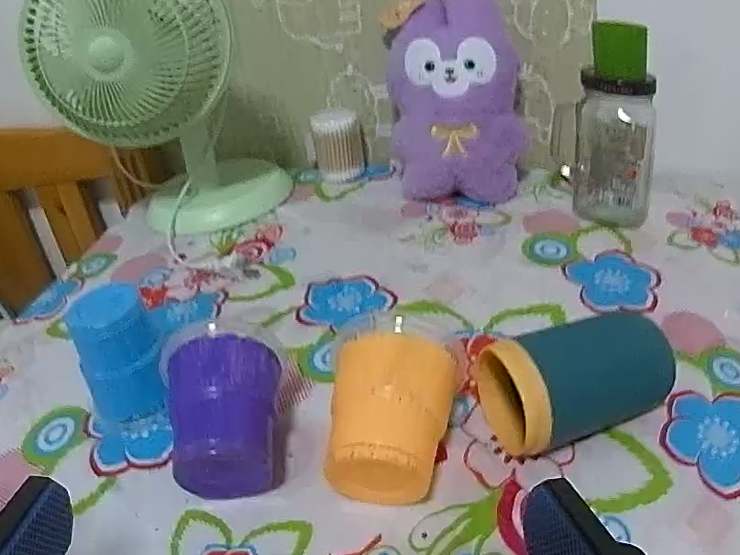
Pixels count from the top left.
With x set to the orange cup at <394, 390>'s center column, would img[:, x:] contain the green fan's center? no
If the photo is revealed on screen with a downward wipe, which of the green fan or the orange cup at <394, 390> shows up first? the green fan
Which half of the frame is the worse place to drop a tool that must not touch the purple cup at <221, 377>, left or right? left
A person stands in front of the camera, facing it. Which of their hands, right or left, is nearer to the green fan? right
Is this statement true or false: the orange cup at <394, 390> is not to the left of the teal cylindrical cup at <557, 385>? false
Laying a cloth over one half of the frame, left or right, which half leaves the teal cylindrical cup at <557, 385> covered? right
